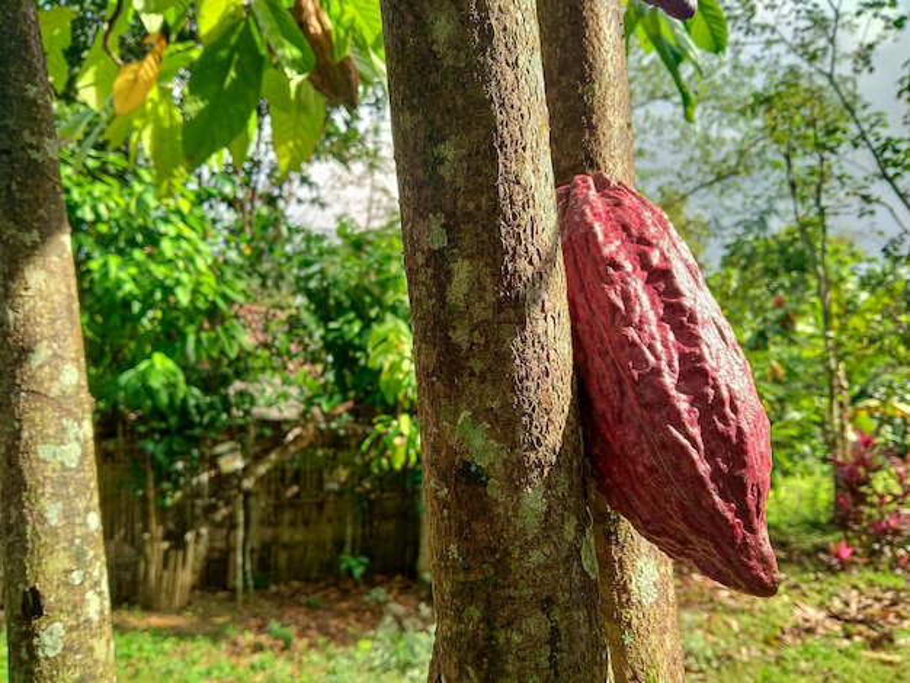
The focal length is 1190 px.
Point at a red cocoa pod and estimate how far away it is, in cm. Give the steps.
Position in the image: (665, 387)
Opposite edges: (589, 178), (743, 590)
Apparent size = √((743 - 589)² + (590 - 178)²) = 440 px
Real size ≈ 19.5 cm
Distance from the camera = focal length × real size / apparent size = 1190 × 19.5 / 440 = 52.7 cm
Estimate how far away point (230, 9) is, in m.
0.739
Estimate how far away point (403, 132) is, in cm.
47.7
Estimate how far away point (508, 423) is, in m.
0.466
